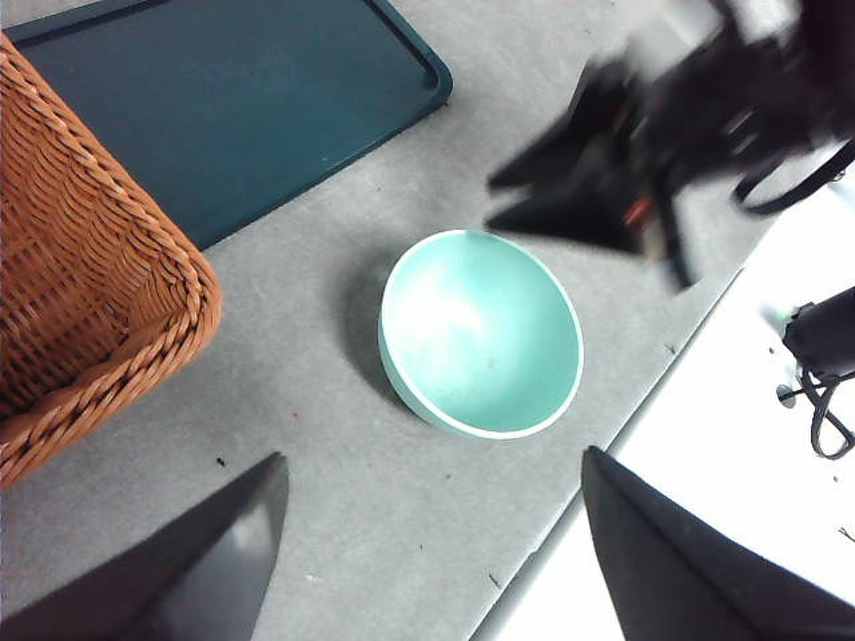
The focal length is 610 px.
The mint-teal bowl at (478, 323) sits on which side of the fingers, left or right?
I'm going with right.
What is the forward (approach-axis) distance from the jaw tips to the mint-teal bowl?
0.263 meters in the pointing direction.
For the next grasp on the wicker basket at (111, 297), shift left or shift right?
Pretty sure it's left.
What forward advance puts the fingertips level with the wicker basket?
Close to 0.176 meters.
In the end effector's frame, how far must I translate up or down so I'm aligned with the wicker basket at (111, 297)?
Go 0.022 meters down.
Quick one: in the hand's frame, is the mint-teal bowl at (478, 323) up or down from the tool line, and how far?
Go 0.068 meters down.
